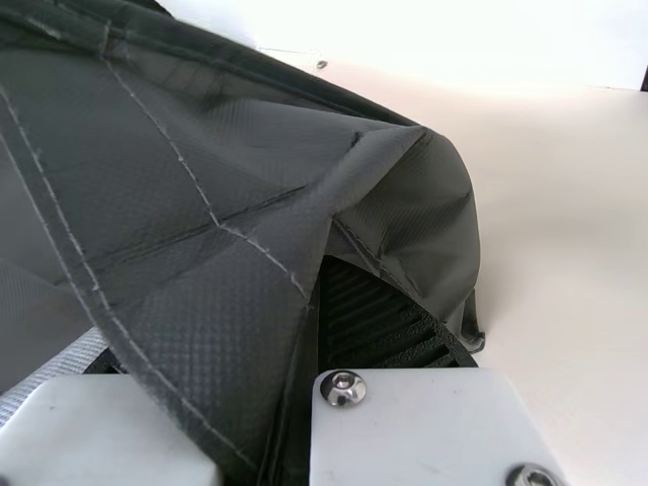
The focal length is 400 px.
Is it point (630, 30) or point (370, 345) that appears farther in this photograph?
point (630, 30)

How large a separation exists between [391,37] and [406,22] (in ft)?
0.122

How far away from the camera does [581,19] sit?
0.351 meters

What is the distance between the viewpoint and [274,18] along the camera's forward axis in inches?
23.06

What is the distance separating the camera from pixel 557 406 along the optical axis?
0.312 meters

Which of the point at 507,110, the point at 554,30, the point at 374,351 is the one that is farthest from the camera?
the point at 507,110

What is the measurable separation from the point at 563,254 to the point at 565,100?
0.173m

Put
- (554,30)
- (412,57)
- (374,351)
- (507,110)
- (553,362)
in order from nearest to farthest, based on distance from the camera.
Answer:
(374,351) → (553,362) → (554,30) → (507,110) → (412,57)

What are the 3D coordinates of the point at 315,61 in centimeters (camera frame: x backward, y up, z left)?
(-61.2, 28.0, 1.4)

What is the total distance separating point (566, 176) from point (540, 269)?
9.9 cm

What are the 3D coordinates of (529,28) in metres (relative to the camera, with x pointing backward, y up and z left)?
(-0.386, 0.210, -0.200)

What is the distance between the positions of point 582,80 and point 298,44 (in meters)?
0.396

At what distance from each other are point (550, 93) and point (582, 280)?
0.691 feet

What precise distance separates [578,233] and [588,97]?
15.3 centimetres

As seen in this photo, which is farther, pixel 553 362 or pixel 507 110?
pixel 507 110

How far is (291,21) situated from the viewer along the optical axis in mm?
573

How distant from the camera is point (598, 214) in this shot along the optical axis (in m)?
0.355

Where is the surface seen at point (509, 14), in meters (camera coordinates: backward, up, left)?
(-0.384, 0.222, -0.181)

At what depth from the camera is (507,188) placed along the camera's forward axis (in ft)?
1.319

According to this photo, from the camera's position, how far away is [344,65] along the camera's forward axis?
22.70 inches

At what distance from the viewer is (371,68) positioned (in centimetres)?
55.2

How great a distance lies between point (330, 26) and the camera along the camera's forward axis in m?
0.539

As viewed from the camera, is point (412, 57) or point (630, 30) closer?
point (630, 30)
